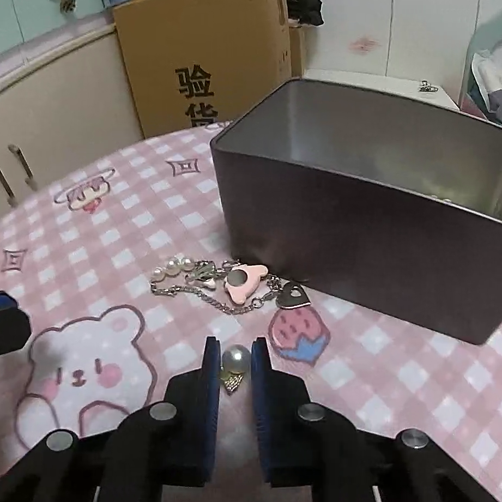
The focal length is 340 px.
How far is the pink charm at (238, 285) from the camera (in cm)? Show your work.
Physical size ≈ 2.0 cm
Edge pixels: (230, 297), (254, 265)
Size in the image = √((254 - 230)² + (297 - 265)²) = 40 px
Distance = focal length × physical size / size in the image = 340 × 2.0 / 40 = 17.0 cm
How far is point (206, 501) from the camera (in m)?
0.101
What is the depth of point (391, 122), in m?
0.163
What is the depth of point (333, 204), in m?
0.116
